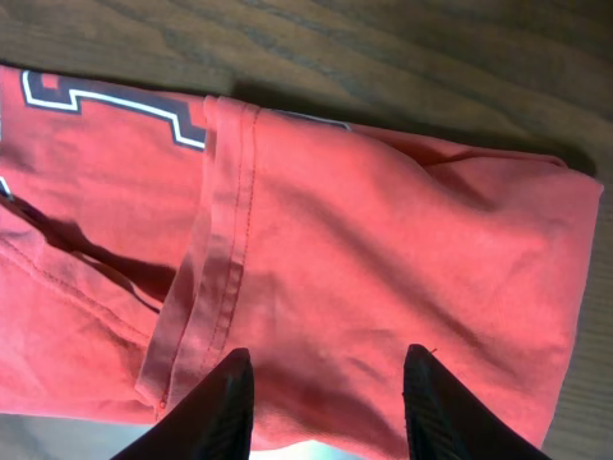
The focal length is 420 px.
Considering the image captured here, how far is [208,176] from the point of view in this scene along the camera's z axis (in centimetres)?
19.9

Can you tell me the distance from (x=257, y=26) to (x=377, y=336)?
0.16 metres

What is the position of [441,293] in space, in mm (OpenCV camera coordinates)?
(64, 30, 192)

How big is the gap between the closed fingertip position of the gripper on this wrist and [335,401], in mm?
118

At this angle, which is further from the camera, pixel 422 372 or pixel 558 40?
pixel 558 40

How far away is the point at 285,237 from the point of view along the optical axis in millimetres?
190

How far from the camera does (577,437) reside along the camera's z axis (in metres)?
0.23

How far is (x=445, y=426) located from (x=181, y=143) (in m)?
0.18

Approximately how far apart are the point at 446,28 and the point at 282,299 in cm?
15.5

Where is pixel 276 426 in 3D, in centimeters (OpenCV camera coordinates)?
(-1.4, 9.1, 19.3)

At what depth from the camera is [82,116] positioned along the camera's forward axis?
0.21 meters

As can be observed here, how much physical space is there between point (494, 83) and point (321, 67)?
3.45 inches

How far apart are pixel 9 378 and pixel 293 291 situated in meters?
0.15

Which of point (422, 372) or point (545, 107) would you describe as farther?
point (545, 107)

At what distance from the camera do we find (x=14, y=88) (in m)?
0.21

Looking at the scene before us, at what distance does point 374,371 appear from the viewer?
20.0 centimetres

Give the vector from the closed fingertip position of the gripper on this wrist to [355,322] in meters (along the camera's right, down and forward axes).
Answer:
(0.019, 0.010, 0.102)

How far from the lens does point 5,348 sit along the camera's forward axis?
0.21 m

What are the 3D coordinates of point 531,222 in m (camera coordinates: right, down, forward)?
(0.102, -0.003, 0.182)

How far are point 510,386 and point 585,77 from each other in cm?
15.7

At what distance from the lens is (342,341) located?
19.9 centimetres

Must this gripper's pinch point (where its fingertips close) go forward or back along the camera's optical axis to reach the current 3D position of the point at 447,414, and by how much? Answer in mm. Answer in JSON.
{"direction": "back", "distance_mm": 31}

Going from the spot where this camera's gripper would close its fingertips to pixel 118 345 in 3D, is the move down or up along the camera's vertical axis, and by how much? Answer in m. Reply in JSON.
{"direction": "down", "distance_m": 0.022}

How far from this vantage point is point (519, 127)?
204 millimetres
